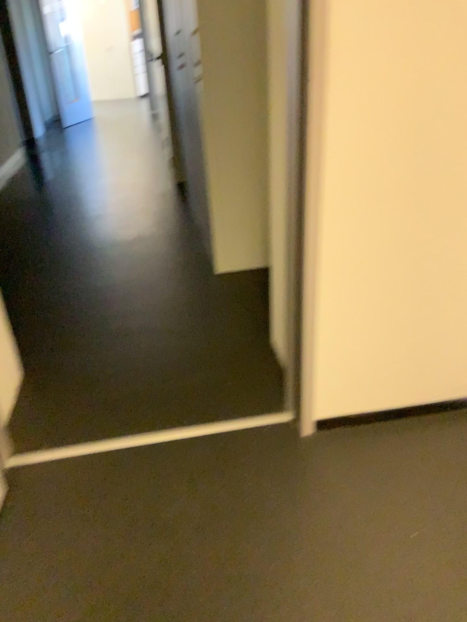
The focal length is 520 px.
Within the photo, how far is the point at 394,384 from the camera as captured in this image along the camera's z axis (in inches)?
64.4

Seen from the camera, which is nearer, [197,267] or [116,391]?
[116,391]

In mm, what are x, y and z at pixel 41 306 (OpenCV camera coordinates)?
(-952, 10, 2588)

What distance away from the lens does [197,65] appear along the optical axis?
2342 mm

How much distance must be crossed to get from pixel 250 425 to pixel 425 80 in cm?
112

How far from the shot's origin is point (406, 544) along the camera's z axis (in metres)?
1.29

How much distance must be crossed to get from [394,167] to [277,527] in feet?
3.19

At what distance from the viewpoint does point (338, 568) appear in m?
1.24

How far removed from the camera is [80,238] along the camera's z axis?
11.3 feet

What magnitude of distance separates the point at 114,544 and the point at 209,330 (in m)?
1.09

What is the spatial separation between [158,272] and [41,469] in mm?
1469

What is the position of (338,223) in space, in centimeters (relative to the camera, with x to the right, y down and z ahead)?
(27, -21, 135)

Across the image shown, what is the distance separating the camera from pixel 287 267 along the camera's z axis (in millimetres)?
1493

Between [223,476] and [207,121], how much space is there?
1.63 m

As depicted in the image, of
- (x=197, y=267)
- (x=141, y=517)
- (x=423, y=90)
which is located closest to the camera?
(x=423, y=90)

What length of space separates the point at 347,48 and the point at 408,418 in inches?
44.5

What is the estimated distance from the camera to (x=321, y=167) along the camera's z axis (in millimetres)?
1269

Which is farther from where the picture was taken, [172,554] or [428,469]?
[428,469]

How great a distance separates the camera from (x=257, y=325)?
2.29 m

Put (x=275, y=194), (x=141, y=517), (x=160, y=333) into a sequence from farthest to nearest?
1. (x=160, y=333)
2. (x=275, y=194)
3. (x=141, y=517)

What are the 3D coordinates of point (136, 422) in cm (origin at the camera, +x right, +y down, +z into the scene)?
(-32, 40, 174)

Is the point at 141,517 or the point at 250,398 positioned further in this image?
the point at 250,398

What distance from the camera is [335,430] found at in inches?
65.7
